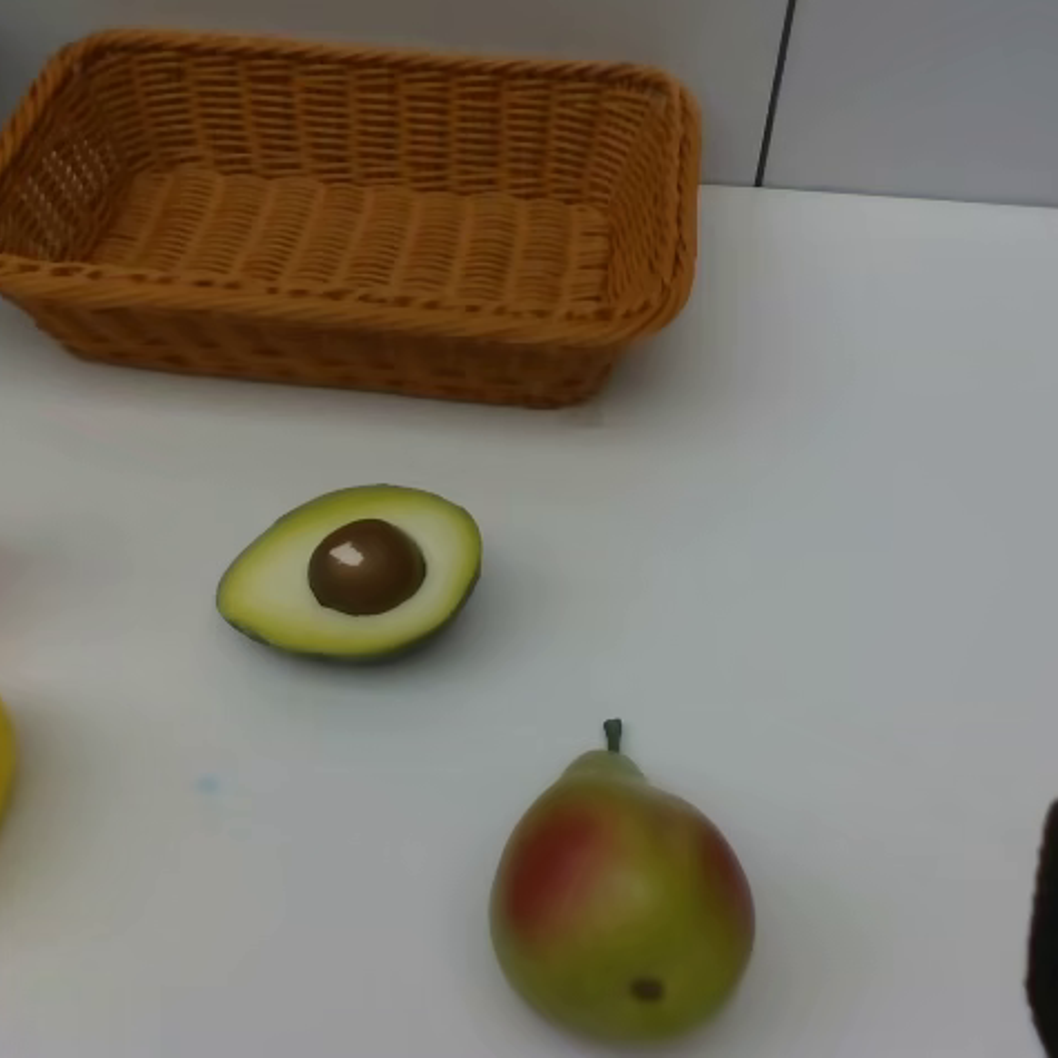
To fit around the halved avocado, the fingers should spread 90 mm.
Going straight from the halved avocado seen at (350, 573) to the pear seen at (620, 903) covers 152 mm.
